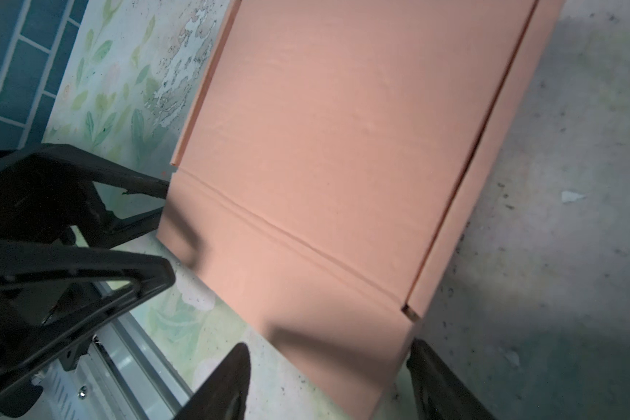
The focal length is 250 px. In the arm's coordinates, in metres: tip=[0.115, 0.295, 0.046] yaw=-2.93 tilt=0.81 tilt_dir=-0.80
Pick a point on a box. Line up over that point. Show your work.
Box: pixel (360, 95)
Going straight down, the gripper lands at: (323, 354)
Offset right in the image ≈ 0.021 m
Offset up in the image ≈ 0.092 m
Image right, in the arm's axes = (cos(yaw), sin(yaw)) = (cos(-2.93), sin(-2.93)) = (-0.978, -0.210)
Image up, in the arm's axes = (-sin(yaw), cos(yaw)) = (0.210, -0.978)
Move = offset right × image right + offset up × image up = 0.021 × (-0.978, -0.210) + 0.092 × (0.210, -0.978) = (-0.001, -0.094) m
New position = tip + move = (0.115, 0.295) + (-0.001, -0.094) = (0.114, 0.201) m
Distance to move = √((-0.001)² + (-0.094)²) = 0.094 m
Lined up before moving (within 0.02 m)? 0.094 ≥ 0.02, so no
